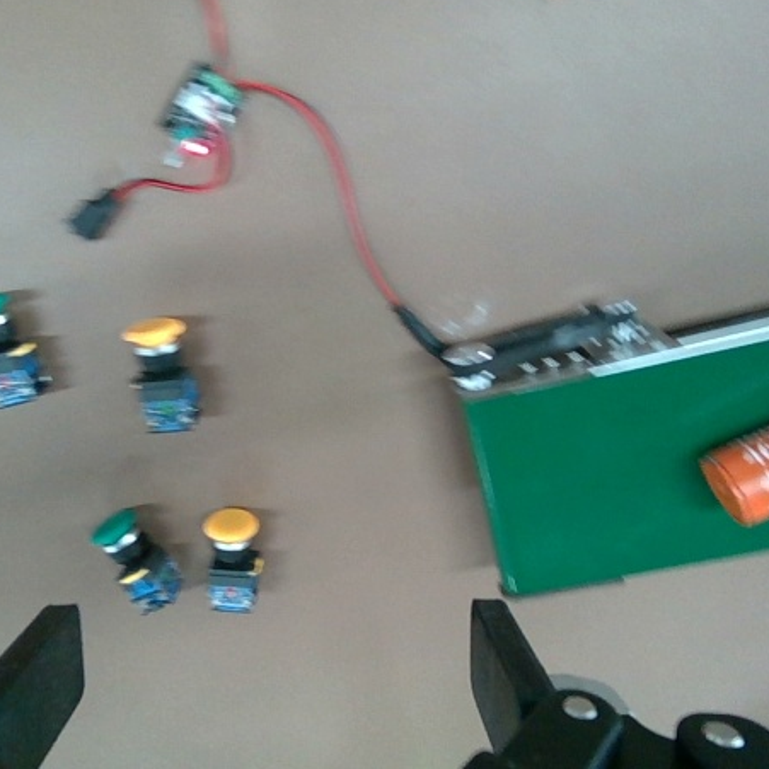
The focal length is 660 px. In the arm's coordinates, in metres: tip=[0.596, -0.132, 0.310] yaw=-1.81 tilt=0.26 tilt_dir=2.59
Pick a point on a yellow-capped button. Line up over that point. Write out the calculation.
Yellow-capped button: pixel (232, 526)
Where the gripper would land: (343, 304)
Offset right in the picture ≈ -0.086 m
Offset up in the picture ≈ -0.166 m
Picture right, in the arm's axes = (cos(yaw), sin(yaw)) = (cos(-1.81), sin(-1.81)) = (-0.237, -0.972)
Picture up, in the arm's axes = (-sin(yaw), cos(yaw)) = (0.972, -0.237)
Move = offset right × picture right + offset up × picture up = -0.086 × (-0.237, -0.972) + (-0.166) × (0.972, -0.237) = (-0.141, 0.123) m
New position = tip + move = (0.596, -0.132) + (-0.141, 0.123) = (0.455, -0.009) m
Length of the move = √((-0.141)² + 0.123²) = 0.187 m
Already lined up (within 0.02 m)? 0.187 ≥ 0.02, so no
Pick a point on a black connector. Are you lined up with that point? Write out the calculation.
Black connector: pixel (96, 213)
Where the gripper would land: (343, 304)
Offset right in the picture ≈ -0.167 m
Offset up in the picture ≈ 0.067 m
Picture right, in the arm's axes = (cos(yaw), sin(yaw)) = (cos(-1.81), sin(-1.81)) = (-0.237, -0.972)
Picture up, in the arm's axes = (-sin(yaw), cos(yaw)) = (0.972, -0.237)
Move = offset right × picture right + offset up × picture up = -0.167 × (-0.237, -0.972) + 0.067 × (0.972, -0.237) = (0.105, 0.146) m
New position = tip + move = (0.596, -0.132) + (0.105, 0.146) = (0.701, 0.014) m
Length of the move = √(0.105² + 0.146²) = 0.180 m
Lined up (within 0.02 m)? 0.180 ≥ 0.02, so no
